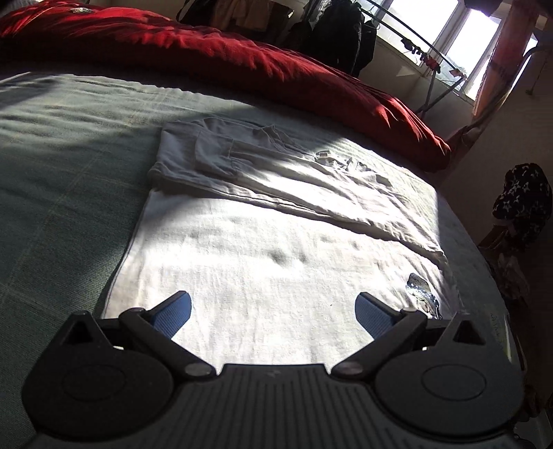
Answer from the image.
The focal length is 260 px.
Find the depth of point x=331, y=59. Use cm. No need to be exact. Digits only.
125
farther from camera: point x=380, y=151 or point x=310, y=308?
point x=380, y=151
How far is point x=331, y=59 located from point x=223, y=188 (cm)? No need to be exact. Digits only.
144
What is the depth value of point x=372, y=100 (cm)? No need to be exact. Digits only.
68
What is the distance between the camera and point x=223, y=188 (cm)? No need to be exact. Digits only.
27
